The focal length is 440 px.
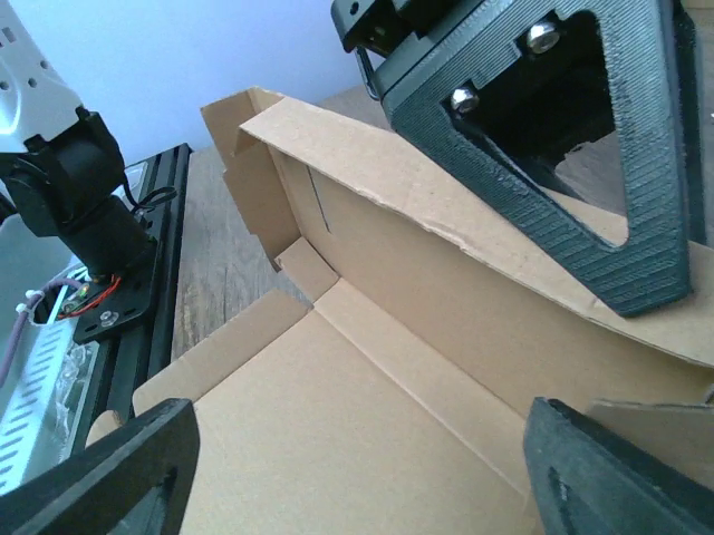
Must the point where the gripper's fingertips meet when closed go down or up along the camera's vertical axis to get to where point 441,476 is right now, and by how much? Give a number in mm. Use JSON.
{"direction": "down", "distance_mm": 63}

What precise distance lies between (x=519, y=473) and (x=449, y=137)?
0.520 feet

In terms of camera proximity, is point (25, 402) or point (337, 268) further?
point (25, 402)

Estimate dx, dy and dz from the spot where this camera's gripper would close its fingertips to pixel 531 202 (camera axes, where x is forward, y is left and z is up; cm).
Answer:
(0.8, -4.0, 5.0)

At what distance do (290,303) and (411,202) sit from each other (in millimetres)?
183

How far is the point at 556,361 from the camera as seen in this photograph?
0.157m

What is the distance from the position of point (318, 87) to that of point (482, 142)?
0.630 m

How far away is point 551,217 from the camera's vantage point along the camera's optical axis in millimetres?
101

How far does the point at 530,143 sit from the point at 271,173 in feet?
0.573

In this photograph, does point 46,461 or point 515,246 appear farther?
point 46,461

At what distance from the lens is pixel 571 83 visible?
138 millimetres

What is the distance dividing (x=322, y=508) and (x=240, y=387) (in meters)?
0.093

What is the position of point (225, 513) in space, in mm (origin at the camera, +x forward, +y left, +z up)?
(214, 64, -122)

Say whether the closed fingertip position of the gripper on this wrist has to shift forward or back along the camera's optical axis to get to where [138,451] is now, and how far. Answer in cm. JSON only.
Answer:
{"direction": "back", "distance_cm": 2.4}

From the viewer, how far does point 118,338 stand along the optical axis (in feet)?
1.190

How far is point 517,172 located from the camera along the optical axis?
10.7 centimetres

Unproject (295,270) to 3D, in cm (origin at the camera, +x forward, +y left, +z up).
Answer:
(31.4, 4.3, -0.2)

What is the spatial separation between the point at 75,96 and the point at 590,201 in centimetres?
40.1

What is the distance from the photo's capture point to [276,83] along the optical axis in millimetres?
662

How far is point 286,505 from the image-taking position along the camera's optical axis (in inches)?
8.24

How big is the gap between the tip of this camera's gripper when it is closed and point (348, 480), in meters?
0.135

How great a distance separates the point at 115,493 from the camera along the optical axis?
6.6 cm

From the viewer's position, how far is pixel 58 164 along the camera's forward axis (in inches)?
12.91

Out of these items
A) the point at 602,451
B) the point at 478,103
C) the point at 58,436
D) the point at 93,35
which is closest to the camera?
the point at 602,451

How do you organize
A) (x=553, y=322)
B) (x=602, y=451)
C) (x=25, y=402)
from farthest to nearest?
(x=25, y=402)
(x=553, y=322)
(x=602, y=451)

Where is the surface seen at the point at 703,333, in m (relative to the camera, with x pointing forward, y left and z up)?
(0.088, -0.071, -0.014)

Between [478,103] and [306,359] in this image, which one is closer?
[478,103]
